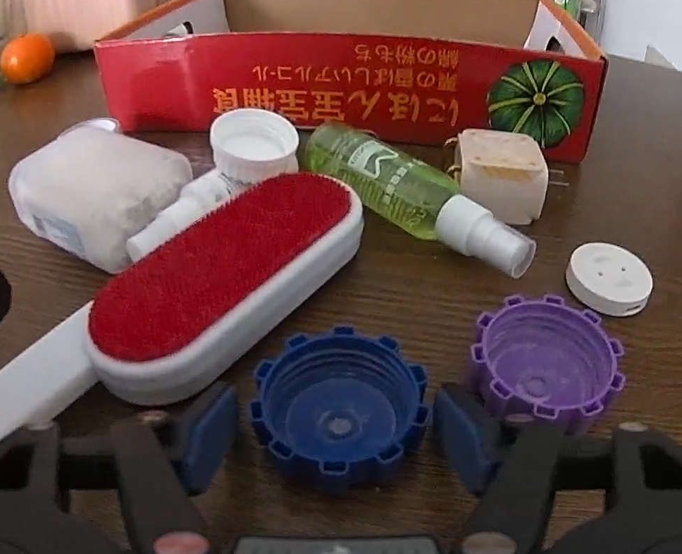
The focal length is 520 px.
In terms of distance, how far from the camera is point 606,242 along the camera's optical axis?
23.9 cm

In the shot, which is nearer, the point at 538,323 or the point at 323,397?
the point at 323,397

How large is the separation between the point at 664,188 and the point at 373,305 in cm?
21.4

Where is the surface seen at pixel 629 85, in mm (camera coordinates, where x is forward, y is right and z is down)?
(428, 279, -184)

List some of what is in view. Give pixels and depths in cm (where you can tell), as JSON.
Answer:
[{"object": "clear plastic case", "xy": [96, 191]}, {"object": "white cap", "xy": [254, 145], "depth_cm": 23.3}, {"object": "blue cap", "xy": [339, 416], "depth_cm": 14.2}, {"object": "beige block", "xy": [501, 173], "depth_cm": 23.3}, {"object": "red lint brush", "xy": [222, 268], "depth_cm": 18.5}, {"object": "red cardboard box", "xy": [335, 92], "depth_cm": 29.7}]

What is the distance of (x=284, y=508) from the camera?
14.3cm

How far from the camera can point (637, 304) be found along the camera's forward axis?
196 mm

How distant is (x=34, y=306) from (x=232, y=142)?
119mm

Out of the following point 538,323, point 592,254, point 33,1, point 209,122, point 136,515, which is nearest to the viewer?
point 136,515

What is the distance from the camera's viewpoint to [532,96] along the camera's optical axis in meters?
0.274

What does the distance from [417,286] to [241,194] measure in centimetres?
8.4

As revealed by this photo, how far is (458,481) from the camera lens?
0.148 metres

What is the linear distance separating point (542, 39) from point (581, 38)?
0.119 metres

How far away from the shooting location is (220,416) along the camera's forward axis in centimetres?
11.6

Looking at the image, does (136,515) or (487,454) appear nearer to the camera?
(136,515)

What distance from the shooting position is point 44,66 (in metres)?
0.470

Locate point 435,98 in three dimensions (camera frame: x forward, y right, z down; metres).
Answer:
(0.288, 0.055, -0.103)

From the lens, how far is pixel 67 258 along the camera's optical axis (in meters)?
0.236
